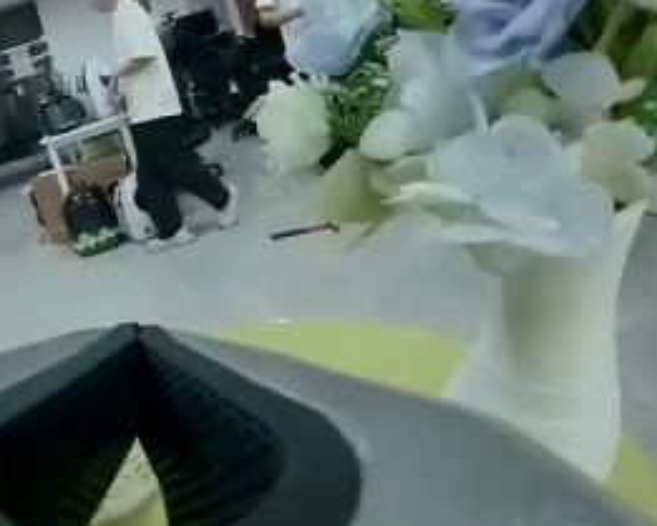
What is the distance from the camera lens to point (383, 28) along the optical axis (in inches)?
4.89

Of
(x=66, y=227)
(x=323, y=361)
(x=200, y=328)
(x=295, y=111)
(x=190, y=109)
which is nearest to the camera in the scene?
(x=295, y=111)

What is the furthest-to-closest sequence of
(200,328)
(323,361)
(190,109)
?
(190,109)
(200,328)
(323,361)

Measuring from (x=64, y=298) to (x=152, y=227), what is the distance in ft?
2.149

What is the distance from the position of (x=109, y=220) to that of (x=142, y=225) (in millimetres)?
215

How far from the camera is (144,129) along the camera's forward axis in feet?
5.425

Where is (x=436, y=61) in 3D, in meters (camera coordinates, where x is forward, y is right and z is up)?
(0.093, 0.030, 0.047)

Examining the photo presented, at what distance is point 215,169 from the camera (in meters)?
2.917

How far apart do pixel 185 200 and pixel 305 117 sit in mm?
2663

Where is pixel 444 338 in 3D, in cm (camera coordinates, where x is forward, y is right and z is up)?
(38.0, 10.4, -6.8)

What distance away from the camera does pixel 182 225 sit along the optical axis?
80.06 inches

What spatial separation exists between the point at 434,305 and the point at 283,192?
4.354 ft

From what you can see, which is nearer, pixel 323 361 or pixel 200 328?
pixel 323 361

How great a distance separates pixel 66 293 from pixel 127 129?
3.547ft

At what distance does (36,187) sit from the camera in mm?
1883

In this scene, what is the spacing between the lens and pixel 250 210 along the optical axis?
231.5 centimetres

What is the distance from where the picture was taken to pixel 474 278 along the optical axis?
1558mm

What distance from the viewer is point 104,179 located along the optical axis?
6.677 feet

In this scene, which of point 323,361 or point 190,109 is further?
point 190,109

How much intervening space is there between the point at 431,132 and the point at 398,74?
2.0 cm

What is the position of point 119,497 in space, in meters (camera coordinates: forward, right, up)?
(0.219, -0.114, -0.161)

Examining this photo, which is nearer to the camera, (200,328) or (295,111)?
(295,111)

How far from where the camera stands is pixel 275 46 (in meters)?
2.800
